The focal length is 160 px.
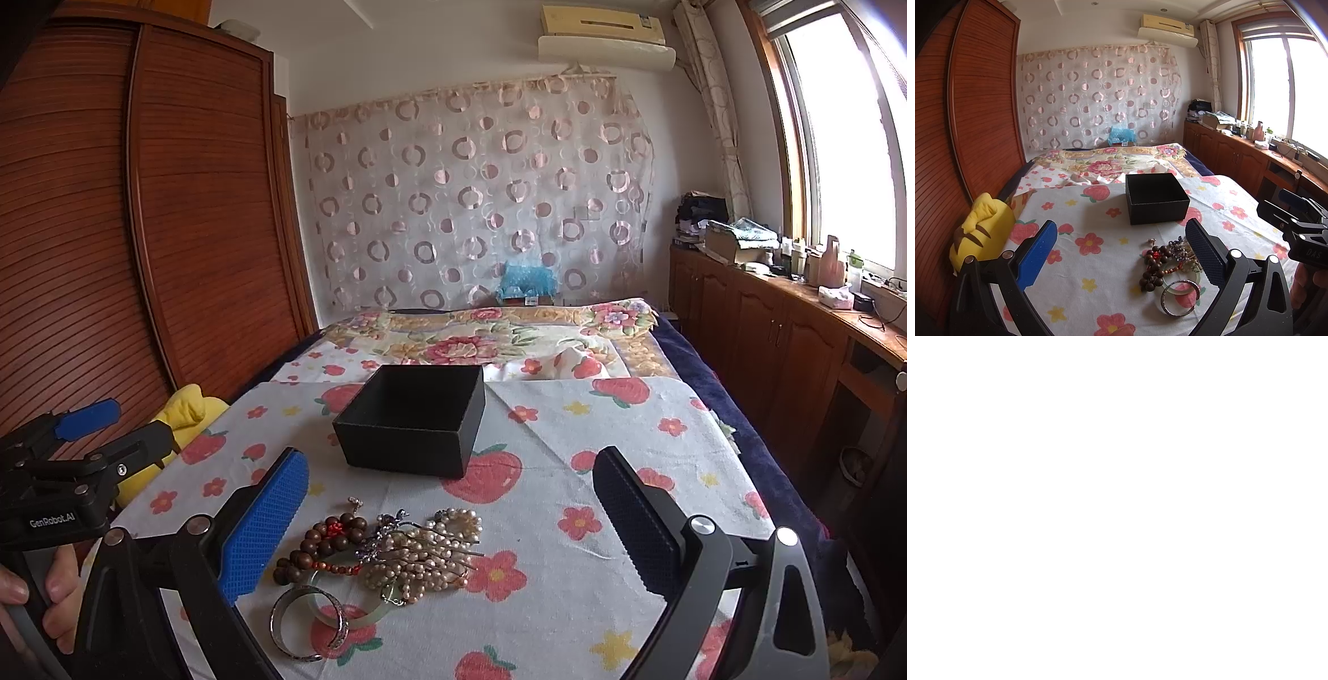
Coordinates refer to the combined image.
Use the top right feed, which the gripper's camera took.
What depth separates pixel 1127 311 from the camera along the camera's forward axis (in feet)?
0.540

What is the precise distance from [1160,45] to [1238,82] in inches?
46.78

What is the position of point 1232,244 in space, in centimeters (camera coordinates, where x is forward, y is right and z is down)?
(25.0, 23.4, 14.5)

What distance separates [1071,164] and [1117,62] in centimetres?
152.0

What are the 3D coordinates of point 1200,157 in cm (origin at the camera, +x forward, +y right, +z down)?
(191.7, 106.4, -24.6)

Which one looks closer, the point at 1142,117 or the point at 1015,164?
the point at 1015,164

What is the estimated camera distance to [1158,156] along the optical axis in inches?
56.06

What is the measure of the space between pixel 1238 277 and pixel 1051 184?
1.033m

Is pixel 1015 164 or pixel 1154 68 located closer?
pixel 1015 164

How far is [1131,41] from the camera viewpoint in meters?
1.598

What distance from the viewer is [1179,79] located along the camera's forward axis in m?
1.891

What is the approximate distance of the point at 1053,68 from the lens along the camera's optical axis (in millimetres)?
1618

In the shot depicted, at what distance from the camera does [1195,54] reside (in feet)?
5.622

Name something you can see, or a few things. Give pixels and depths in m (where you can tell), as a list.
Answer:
- jewelry [1169, 263]: 0.234 m
- cloth [1096, 268]: 0.234 m
- wooden wardrobe [966, 103]
- yellow plush [977, 232]

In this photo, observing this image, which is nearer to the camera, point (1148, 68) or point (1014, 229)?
point (1014, 229)

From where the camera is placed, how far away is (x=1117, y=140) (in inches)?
81.99

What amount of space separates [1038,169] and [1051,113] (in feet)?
3.928

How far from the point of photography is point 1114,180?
101.5 cm
